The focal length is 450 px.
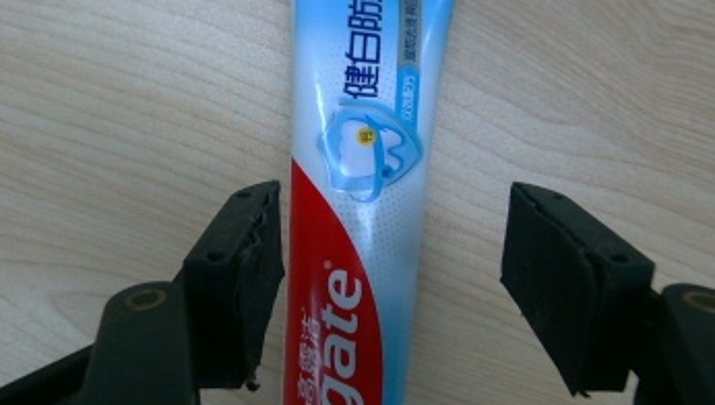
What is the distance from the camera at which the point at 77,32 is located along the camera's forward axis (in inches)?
5.67

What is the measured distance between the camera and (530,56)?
0.157m

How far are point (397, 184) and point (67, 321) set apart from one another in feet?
0.396

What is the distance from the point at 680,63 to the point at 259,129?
6.04 inches

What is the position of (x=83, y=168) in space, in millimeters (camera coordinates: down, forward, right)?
(-11, 148, -91)

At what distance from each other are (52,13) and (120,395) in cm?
14.4

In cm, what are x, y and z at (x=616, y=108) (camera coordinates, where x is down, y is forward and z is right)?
(-3.4, 16.1, 9.4)

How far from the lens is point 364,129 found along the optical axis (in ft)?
0.429

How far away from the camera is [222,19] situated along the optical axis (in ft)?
0.483

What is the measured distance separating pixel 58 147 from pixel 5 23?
0.142 ft

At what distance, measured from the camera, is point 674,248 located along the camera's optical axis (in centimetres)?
16.8

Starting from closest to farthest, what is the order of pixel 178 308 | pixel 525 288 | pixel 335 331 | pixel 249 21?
pixel 178 308, pixel 525 288, pixel 335 331, pixel 249 21

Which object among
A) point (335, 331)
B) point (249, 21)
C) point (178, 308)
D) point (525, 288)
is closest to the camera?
point (178, 308)

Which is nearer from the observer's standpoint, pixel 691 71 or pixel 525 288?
pixel 525 288

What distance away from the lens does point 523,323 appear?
6.49 inches

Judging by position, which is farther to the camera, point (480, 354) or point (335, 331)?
point (480, 354)

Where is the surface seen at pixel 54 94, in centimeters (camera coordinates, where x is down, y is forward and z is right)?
(-3.6, 14.5, -10.0)

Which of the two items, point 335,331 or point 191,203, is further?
point 191,203

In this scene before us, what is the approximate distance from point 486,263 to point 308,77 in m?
0.090

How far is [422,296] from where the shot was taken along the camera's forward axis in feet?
0.528

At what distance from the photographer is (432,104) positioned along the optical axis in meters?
0.138

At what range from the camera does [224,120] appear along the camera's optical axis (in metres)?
0.150
